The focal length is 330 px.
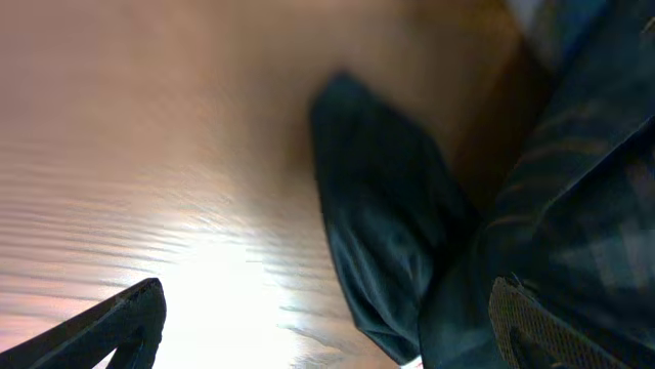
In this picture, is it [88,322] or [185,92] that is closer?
[88,322]

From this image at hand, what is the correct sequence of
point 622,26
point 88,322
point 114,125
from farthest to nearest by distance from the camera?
1. point 114,125
2. point 622,26
3. point 88,322

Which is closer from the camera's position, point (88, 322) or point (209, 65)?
point (88, 322)

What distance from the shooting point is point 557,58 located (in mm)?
162

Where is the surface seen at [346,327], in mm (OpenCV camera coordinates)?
(11, 74, 171)

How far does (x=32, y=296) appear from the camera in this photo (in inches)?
6.32

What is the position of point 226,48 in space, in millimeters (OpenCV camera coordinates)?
(-48, -65, 161)

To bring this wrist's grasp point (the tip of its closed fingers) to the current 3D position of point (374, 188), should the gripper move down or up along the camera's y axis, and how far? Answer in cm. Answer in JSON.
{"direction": "up", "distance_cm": 3.2}

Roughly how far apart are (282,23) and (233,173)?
0.078 m

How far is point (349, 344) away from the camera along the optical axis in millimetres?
171

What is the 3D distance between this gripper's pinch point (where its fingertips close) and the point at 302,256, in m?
0.074

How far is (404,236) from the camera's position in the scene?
16.5 centimetres

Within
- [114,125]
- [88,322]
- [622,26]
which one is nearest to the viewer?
[88,322]

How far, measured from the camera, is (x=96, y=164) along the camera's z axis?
160 millimetres

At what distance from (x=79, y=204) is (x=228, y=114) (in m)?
0.085

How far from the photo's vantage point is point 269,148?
165 millimetres

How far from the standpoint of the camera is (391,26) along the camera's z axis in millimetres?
165

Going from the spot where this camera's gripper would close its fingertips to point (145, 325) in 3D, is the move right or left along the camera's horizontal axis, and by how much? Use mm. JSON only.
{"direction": "left", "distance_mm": 47}

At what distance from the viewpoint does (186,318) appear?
0.543ft

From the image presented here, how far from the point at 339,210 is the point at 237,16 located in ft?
0.349

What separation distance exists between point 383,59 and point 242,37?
0.070 metres

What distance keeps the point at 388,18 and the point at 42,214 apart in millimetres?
194

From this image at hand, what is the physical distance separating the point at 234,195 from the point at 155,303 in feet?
0.257

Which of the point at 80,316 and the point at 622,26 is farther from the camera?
the point at 622,26

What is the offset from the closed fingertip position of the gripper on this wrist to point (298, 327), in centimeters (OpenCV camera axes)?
(-1.3, 3.9, 7.4)

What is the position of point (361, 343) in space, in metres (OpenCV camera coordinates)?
(0.019, 0.083, 0.171)

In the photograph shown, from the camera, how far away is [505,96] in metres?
0.171
